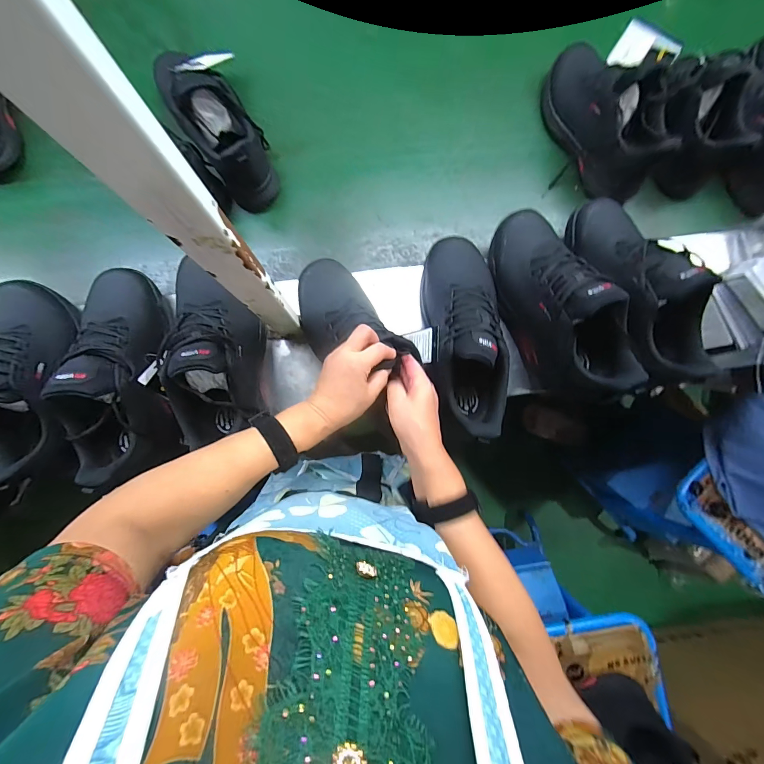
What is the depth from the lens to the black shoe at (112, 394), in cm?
47.6
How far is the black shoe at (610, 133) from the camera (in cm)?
57.7
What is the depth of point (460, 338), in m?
0.440
